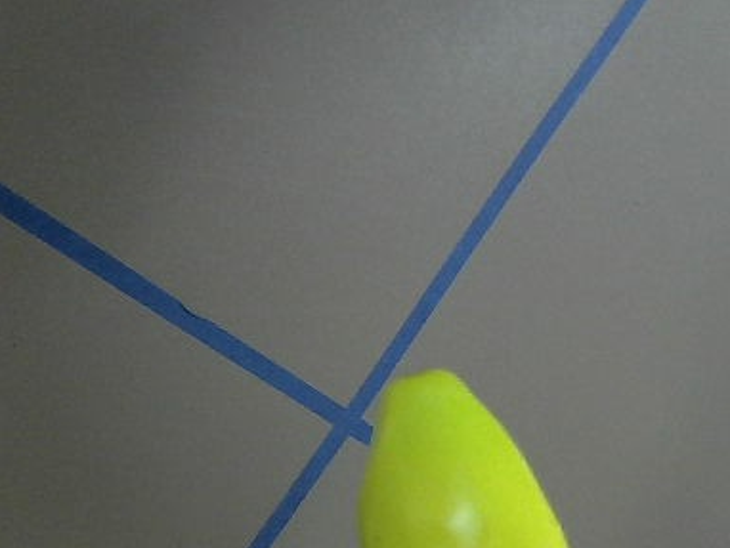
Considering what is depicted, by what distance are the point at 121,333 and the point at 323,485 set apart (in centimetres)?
12.6

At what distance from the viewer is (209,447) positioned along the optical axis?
416 mm

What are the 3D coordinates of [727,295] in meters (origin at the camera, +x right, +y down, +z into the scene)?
(0.220, 0.012, 0.522)

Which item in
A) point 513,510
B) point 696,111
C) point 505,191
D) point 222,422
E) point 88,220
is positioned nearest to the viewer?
point 513,510

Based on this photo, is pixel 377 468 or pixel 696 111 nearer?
pixel 377 468

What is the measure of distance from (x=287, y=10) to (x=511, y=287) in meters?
0.175

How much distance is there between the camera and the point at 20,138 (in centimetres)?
36.4

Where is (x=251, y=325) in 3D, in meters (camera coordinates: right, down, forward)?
(-0.052, 0.024, 0.413)

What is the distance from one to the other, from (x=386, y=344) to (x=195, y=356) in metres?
0.093

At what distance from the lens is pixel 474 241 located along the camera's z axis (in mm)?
449

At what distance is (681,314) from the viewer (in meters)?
0.511

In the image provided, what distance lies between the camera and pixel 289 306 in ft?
1.370

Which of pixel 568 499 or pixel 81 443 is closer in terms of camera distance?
pixel 81 443

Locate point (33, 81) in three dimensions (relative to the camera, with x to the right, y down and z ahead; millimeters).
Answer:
(-127, -74, 363)

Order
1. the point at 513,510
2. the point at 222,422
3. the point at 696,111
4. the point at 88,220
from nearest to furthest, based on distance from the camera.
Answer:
the point at 513,510
the point at 88,220
the point at 222,422
the point at 696,111

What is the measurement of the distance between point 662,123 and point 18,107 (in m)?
0.318

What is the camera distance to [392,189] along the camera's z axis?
42.7 centimetres

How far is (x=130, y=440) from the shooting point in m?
0.402

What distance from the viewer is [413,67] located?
0.420 metres

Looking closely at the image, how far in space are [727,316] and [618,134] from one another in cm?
14.3

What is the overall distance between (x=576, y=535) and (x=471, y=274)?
0.182 meters

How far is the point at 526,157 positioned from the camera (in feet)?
1.479

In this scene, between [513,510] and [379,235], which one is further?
[379,235]
